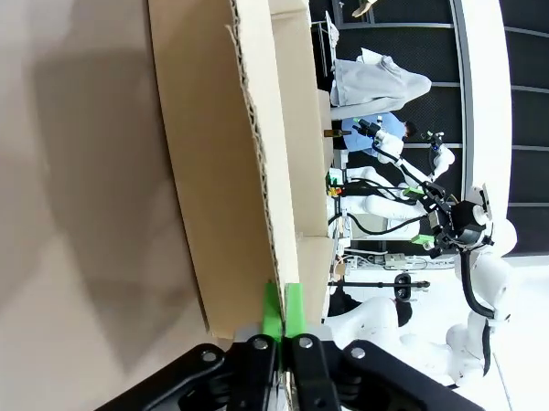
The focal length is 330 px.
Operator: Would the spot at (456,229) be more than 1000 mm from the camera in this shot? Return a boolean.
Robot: False
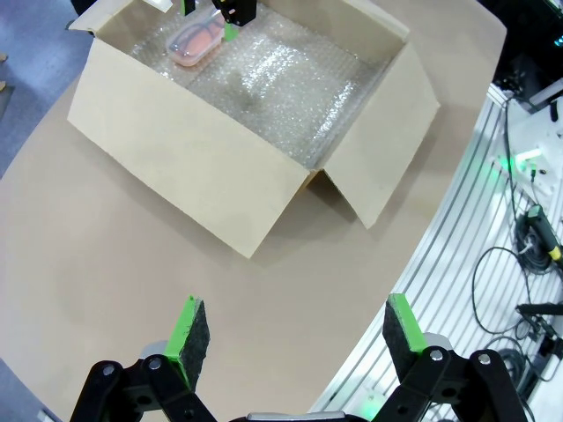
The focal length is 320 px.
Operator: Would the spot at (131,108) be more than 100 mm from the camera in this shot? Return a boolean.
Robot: True
